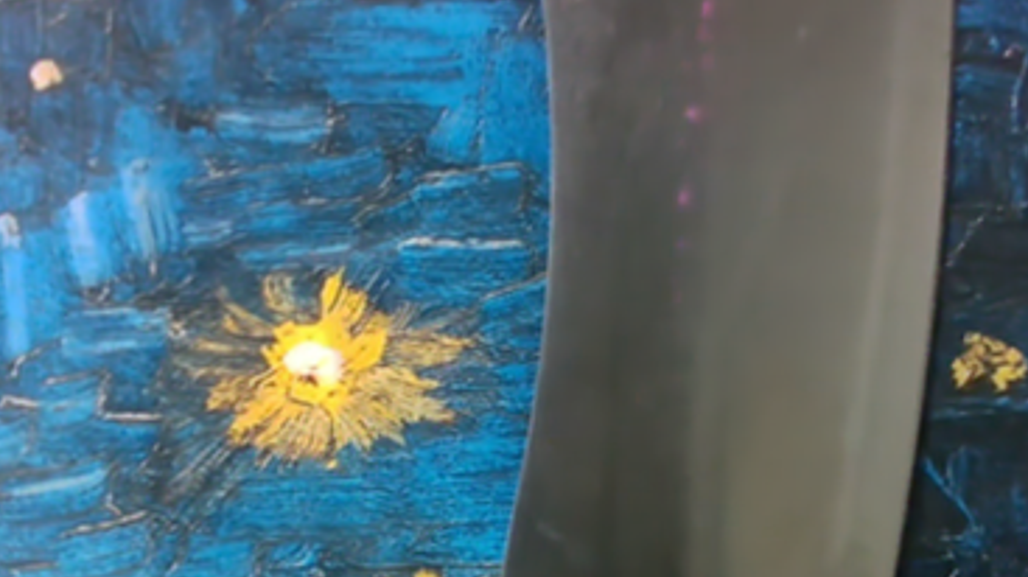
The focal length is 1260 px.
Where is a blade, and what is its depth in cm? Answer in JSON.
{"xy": [749, 71], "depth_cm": 26.1}
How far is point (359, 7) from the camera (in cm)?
26.0
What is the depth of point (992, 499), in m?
0.272
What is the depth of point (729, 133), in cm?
26.2
